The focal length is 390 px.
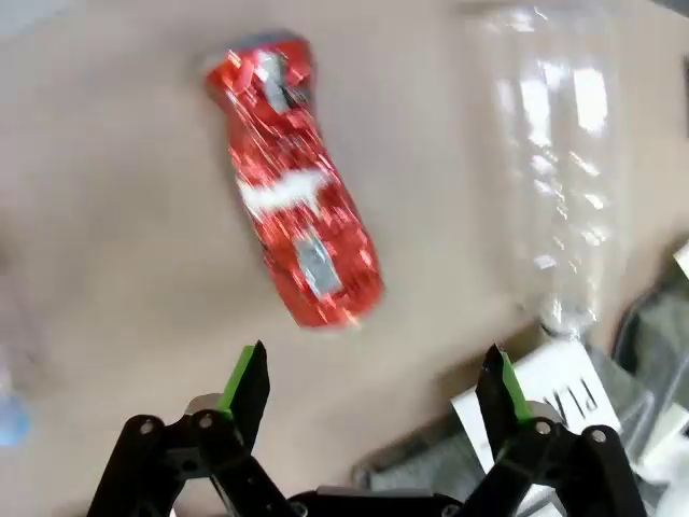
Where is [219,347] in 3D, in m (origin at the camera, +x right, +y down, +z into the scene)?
(-0.074, 0.049, 0.219)

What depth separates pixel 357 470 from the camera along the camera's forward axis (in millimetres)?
296

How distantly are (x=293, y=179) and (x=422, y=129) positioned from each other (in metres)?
0.10

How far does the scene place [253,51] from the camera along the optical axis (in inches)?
4.98

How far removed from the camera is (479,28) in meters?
0.20

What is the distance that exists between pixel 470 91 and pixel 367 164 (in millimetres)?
83

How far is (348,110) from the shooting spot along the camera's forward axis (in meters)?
0.20

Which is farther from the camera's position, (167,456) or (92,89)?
(92,89)

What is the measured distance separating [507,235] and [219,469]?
0.25m

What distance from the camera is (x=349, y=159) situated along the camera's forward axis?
0.679 feet

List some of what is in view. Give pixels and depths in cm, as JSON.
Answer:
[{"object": "red can", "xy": [296, 184], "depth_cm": 15.7}]

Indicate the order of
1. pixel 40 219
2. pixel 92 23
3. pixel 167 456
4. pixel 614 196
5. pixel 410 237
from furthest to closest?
1. pixel 614 196
2. pixel 410 237
3. pixel 40 219
4. pixel 92 23
5. pixel 167 456

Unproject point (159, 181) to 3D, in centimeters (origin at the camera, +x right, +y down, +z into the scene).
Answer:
(-9.2, -4.1, 17.6)

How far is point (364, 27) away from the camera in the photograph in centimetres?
18.2

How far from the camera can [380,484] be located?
27.3 cm

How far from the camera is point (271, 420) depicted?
0.25 m

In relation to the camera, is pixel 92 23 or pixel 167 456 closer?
pixel 167 456

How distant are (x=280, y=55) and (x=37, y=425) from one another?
0.895 ft
